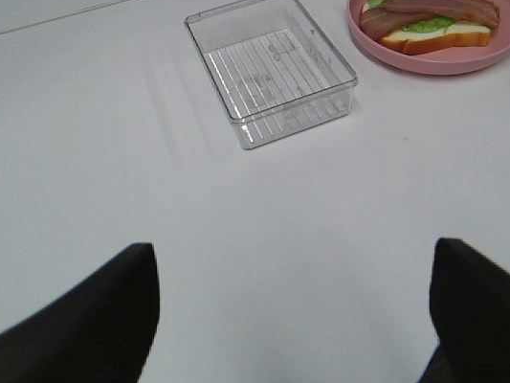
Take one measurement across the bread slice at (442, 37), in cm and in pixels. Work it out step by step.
Actual size ≈ 12.0 cm
Edges: (382, 45), (490, 31)
Size in pixels = √((490 − 382)² + (45 − 31)²) = 109 px
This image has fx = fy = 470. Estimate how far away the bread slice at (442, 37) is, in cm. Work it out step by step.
Depth = focal length × actual size / size in pixels = 470 × 12.0 / 109 = 51.7 cm
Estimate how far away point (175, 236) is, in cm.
41.6
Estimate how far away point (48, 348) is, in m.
0.07
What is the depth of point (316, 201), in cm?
42.9
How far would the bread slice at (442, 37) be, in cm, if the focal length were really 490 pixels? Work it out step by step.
Depth = focal length × actual size / size in pixels = 490 × 12.0 / 109 = 53.9 cm
